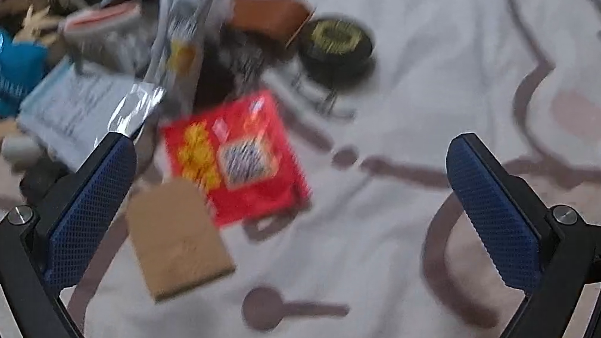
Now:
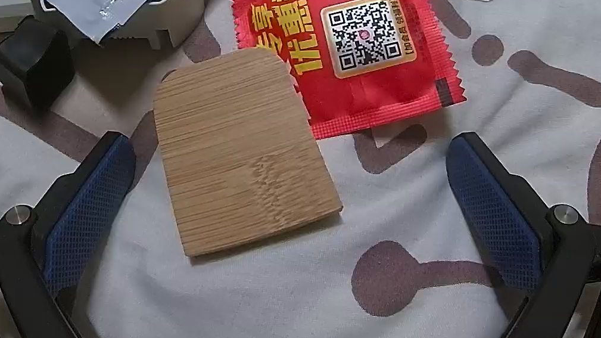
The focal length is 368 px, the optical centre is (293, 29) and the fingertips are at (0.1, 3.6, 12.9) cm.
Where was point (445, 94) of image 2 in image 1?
[297, 195]
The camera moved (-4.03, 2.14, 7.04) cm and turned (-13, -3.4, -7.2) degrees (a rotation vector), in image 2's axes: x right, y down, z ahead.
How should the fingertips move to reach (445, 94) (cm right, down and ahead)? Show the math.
In image 1: (297, 195)
Lens distortion: too large to triangulate
Estimated depth ≈ 10.1 cm
Right of the camera ≈ 4.5 cm
Down from the camera ≈ 1.9 cm
Offset = (right, down, depth) - fingertips = (4.5, 1.9, 10.1) - (0.1, 3.6, 12.9) = (4.4, -1.7, -2.8) cm
If I closed now, would that point be between the fingertips? no
